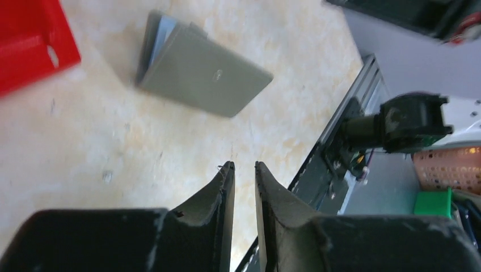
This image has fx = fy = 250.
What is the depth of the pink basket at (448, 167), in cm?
75.0
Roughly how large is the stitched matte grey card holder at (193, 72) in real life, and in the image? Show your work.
Real span ≈ 12.4 cm
Edge pixels: (142, 47), (262, 89)
Apparent span = √((262 − 142)² + (89 − 47)²) = 127 px
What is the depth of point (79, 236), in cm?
3.3
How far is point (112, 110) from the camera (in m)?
0.203
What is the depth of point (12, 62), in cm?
13.6
